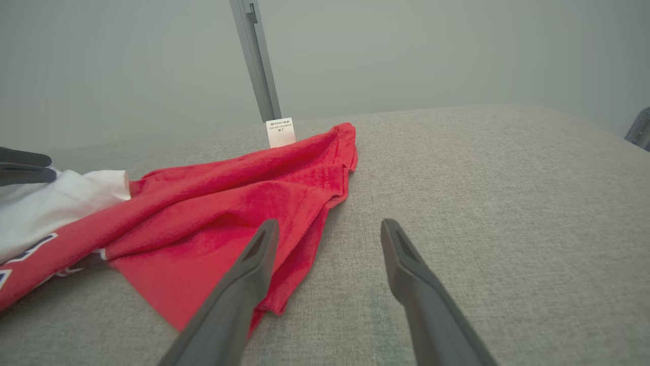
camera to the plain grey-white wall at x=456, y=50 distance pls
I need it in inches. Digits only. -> 20.8
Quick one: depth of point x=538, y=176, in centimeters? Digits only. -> 19.2
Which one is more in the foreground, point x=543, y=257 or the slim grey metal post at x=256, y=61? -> point x=543, y=257
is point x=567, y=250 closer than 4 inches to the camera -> No.
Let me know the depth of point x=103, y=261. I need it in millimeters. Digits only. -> 154
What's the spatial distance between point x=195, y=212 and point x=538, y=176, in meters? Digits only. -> 0.253
